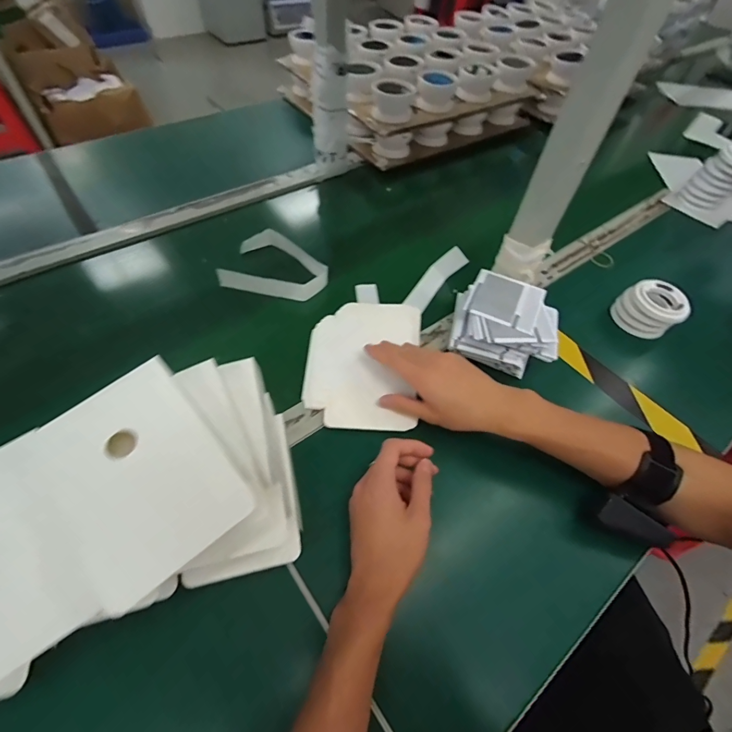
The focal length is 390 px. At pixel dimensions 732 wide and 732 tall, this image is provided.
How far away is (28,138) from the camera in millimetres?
1972

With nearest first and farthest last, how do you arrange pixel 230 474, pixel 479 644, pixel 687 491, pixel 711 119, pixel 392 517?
pixel 230 474 → pixel 392 517 → pixel 687 491 → pixel 479 644 → pixel 711 119

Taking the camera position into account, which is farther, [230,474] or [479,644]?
[479,644]

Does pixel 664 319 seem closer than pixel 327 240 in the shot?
Yes

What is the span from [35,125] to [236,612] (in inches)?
98.64

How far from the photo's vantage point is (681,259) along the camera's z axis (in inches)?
28.32

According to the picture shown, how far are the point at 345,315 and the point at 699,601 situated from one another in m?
1.26

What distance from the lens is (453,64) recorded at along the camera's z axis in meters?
0.83

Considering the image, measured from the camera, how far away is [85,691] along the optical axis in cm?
44.4

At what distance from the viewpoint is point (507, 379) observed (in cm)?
50.5

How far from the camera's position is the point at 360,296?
0.58 metres

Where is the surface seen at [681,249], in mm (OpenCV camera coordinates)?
(584, -214, 723)

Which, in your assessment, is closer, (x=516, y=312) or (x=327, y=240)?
(x=516, y=312)

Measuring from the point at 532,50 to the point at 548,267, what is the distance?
2.455ft

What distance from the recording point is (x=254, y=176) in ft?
4.31

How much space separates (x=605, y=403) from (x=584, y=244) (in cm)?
32.9

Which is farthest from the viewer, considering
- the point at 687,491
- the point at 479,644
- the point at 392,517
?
the point at 479,644

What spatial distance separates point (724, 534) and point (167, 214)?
0.83 meters

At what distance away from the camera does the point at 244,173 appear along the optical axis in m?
1.30

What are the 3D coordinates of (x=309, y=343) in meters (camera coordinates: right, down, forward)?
(-0.074, -0.030, 0.512)

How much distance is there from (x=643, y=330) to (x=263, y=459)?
538mm

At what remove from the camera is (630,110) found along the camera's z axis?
1234 mm

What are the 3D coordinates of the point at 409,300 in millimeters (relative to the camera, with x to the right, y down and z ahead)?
(66, -99, 590)
